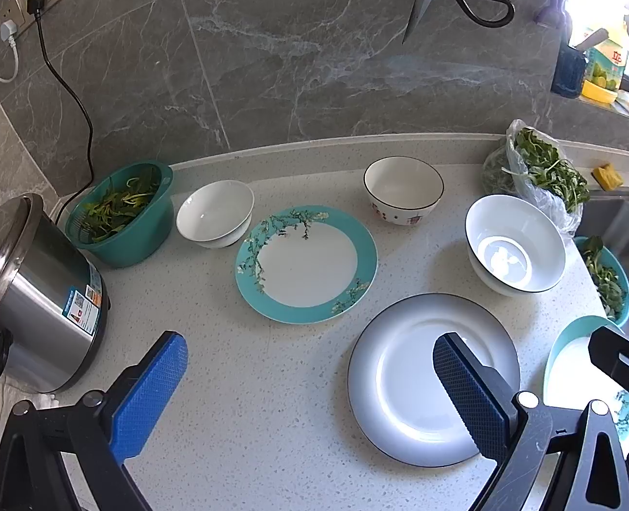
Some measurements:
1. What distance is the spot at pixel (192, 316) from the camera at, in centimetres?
About 37.3 cm
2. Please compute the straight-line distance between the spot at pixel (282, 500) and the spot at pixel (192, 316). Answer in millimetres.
About 256 mm
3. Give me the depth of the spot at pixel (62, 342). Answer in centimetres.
About 28.3 cm
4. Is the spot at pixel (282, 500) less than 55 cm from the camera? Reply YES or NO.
YES
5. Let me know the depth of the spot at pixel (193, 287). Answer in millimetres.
About 401 mm
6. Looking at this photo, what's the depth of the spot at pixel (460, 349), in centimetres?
About 8.7 cm
